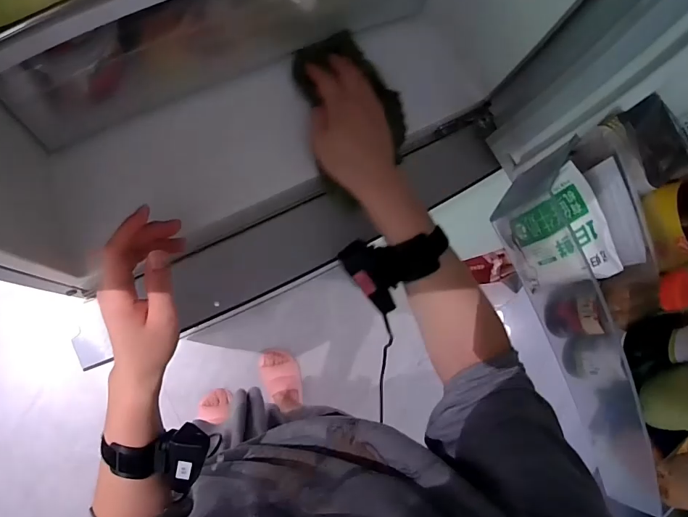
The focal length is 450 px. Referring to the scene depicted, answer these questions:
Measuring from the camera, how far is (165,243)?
12.68 inches

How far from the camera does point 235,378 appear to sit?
4.169 feet

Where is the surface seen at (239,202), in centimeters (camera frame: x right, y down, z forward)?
(-10.0, -5.4, 41.7)

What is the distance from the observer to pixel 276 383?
122.8cm

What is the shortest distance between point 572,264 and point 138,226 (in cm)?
35.3

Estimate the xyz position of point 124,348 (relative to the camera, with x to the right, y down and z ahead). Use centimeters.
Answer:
(-16.1, 7.2, 30.3)

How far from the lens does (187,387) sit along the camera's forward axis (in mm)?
1210

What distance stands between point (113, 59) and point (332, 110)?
0.20 m

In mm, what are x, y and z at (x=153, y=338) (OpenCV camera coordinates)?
(-136, 62, 303)

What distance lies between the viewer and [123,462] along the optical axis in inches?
12.60

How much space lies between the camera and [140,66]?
0.34 meters

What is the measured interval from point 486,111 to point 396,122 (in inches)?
6.17

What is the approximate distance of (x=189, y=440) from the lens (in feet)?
1.12

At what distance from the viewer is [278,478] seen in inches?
13.86

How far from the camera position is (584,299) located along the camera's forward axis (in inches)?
14.15
